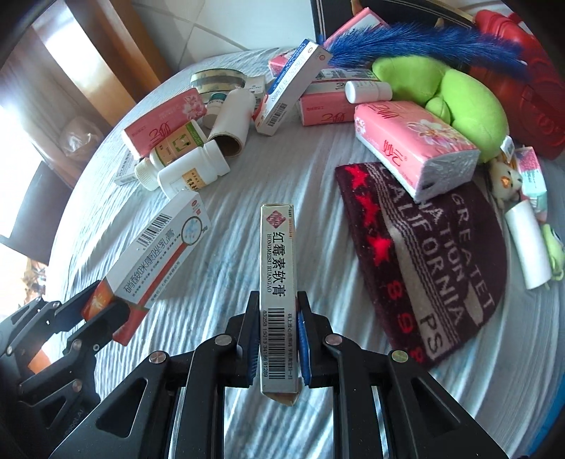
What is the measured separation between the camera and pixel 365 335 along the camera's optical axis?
14.8 cm

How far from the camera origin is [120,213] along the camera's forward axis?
0.24 m

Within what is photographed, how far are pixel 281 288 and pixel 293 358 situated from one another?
3.8cm

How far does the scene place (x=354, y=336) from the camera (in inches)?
5.88

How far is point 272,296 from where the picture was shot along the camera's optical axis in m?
0.11

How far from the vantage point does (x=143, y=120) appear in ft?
0.62

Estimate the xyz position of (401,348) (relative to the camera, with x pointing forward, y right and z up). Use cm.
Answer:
(12.6, 8.9, -7.8)

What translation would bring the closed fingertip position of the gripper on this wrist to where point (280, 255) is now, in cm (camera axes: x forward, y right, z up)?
(-0.7, 0.0, 2.8)

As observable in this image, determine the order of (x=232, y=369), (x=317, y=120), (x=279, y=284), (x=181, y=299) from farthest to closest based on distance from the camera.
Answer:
(x=317, y=120), (x=181, y=299), (x=279, y=284), (x=232, y=369)

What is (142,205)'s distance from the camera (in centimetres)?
24.4

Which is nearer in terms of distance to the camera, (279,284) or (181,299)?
(279,284)

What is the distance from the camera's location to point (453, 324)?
12.3 centimetres

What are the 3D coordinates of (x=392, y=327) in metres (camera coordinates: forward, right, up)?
(0.135, 0.083, -0.063)

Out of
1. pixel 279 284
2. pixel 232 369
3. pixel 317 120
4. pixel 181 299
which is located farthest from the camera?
pixel 317 120

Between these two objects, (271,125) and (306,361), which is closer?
(306,361)

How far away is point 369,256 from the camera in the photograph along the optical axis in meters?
0.16

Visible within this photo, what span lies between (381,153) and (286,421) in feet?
0.81

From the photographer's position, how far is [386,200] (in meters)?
0.17

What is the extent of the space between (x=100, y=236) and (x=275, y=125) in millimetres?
284

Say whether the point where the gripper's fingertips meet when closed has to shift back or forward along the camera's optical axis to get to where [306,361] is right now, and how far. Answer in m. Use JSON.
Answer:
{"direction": "back", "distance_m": 0.056}

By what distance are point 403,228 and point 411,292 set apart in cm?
5.2

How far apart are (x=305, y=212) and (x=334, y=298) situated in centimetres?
7.9

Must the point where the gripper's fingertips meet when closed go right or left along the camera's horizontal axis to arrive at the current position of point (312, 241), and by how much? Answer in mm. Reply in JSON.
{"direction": "right", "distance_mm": 28}

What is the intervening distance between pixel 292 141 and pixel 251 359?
21.9 centimetres

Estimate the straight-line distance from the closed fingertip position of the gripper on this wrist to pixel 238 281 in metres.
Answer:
0.07

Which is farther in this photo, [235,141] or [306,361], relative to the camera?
[235,141]

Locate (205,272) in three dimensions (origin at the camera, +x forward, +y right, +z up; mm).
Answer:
(193, -67, -28)
